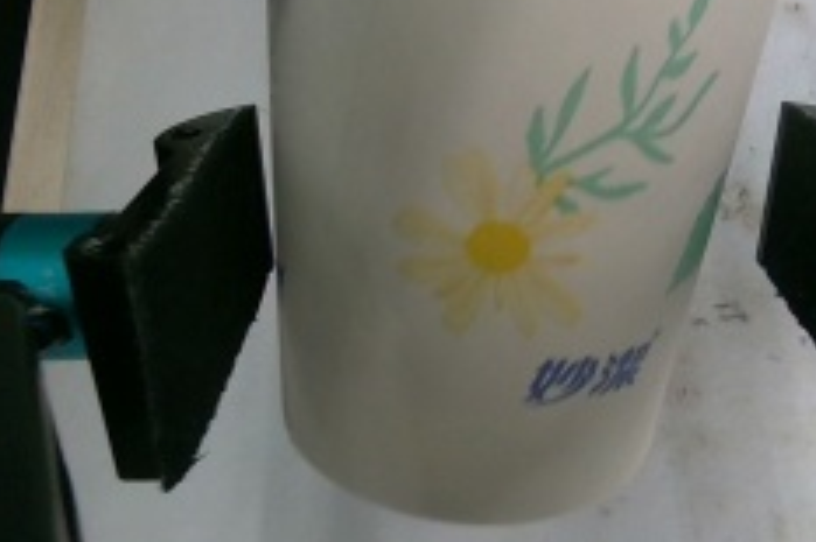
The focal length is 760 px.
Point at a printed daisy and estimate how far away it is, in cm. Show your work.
Location: (488, 260)
Opposite edges: (399, 233), (573, 253)
Apparent size = sqrt((573 - 399)^2 + (253 - 233)^2) = 175 px
Real size: about 1.6 cm
Distance from the camera = focal length * real size / apparent size = 760 * 1.6 / 175 = 6.9 cm
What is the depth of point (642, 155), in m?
0.066
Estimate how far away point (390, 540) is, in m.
0.161
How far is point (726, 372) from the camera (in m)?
0.190
